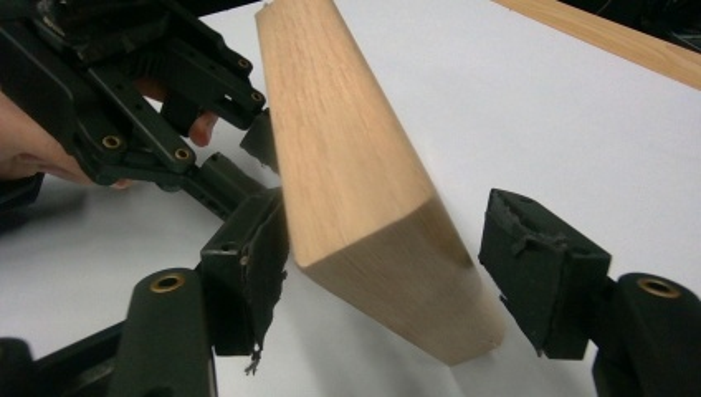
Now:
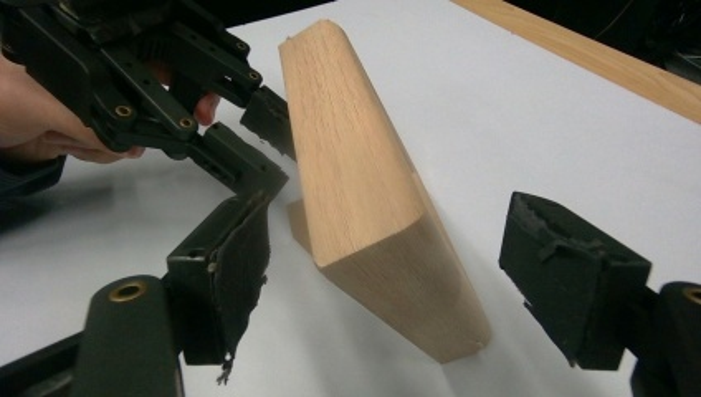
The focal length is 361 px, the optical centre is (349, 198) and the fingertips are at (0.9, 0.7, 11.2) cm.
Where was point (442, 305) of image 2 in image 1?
[452, 304]
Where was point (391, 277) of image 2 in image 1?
[392, 275]
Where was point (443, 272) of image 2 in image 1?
[456, 267]
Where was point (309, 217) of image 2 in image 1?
[289, 206]
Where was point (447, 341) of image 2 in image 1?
[456, 343]
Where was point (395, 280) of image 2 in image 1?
[400, 279]
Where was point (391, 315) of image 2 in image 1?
[393, 318]
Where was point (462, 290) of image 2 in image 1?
[474, 287]
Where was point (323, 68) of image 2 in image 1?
[304, 33]
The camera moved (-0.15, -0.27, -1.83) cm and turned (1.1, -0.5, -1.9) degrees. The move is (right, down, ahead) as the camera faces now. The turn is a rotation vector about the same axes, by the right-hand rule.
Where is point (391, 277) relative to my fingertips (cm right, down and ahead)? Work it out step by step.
Same point in image 1: (392, 275)
Lens distortion: small
With the camera's turn undone = (392, 275) rotated by (-1.1, 0.5, 1.9) degrees = (393, 284)
Parallax in y = 284 - 277 = 7 px, too small to triangulate
Depth ~ 9.3 cm
Right of the camera = (x - centre x) * depth / focal length = (391 - 349) * 9.3 / 361 = 1.1 cm
Down from the camera = (y - centre y) * depth / focal length = (277 - 198) * 9.3 / 361 = 2.0 cm
From the fingertips = (right, down, depth) - fingertips = (1.1, 2.0, 9.3) - (0.9, 0.7, 11.2) = (0.2, 1.3, -1.9) cm
Between the fingers? yes
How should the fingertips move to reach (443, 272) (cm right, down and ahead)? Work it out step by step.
Same point in image 1: (456, 267)
Lens distortion: small
With the camera's turn undone = (456, 267) rotated by (-1.1, 0.5, 1.9) degrees = (457, 278)
Parallax in x = 457 - 443 = 14 px
Pixels from centre = 457 - 349 = 108 px
Depth = (focal length * move right - pixels from centre * move ahead) / parallax = (361 * (-0.15) - 108 * (-1.83)) / 14 = (-54.15 - (-197.64)) / 14 = 143.49 / 14 = 10.2 cm
Right of the camera = (x - centre x) * depth / focal length = (443 - 349) * 10.2 / 361 = 2.7 cm
Down from the camera = (y - centre y) * depth / focal length = (272 - 198) * 10.2 / 361 = 2.1 cm
From the fingertips = (right, down, depth) - fingertips = (2.7, 2.1, 10.2) - (0.9, 0.7, 11.2) = (1.8, 1.4, -1.0) cm
Between the fingers? maybe
